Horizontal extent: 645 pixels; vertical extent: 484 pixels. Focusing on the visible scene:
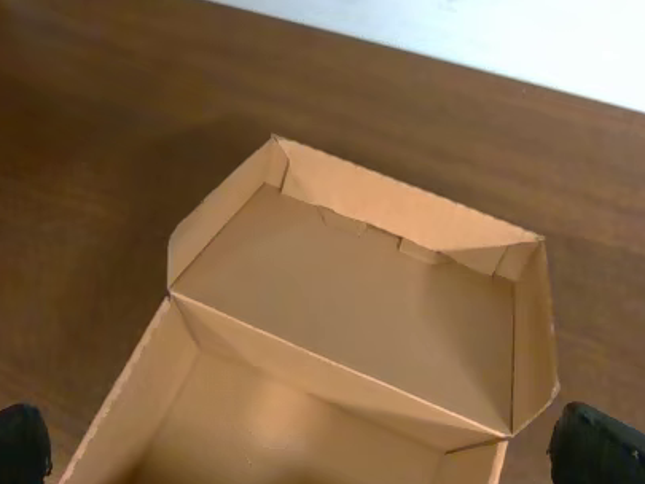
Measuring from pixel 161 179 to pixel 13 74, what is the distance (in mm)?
190

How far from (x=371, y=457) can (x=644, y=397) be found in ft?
0.65

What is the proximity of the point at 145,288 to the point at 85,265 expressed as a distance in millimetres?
53

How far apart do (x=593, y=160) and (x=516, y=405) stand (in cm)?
27.3

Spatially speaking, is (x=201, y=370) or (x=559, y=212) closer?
(x=201, y=370)

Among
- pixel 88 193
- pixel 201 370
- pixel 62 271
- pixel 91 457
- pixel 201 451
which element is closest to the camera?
pixel 91 457

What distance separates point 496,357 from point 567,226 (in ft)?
0.56

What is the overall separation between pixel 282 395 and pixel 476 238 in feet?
0.56

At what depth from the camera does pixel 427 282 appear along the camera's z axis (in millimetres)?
347

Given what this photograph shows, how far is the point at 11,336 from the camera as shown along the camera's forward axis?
366mm

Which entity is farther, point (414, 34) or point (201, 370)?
point (414, 34)

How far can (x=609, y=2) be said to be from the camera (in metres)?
0.41

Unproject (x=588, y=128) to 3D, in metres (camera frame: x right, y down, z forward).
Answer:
(0.238, -0.102, 0.469)

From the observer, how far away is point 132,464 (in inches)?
12.65

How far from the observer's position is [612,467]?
0.257 ft

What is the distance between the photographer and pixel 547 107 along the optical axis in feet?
1.57

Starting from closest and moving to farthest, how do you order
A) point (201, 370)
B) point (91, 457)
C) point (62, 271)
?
point (91, 457)
point (201, 370)
point (62, 271)

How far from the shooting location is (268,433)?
13.61 inches

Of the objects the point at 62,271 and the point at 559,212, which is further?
the point at 559,212

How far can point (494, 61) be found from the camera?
485 mm

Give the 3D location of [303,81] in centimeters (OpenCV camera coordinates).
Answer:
(-1.8, -14.8, 47.9)

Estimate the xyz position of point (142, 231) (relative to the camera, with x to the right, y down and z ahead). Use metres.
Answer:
(-0.143, -0.008, 0.407)

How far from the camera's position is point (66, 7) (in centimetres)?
50.9
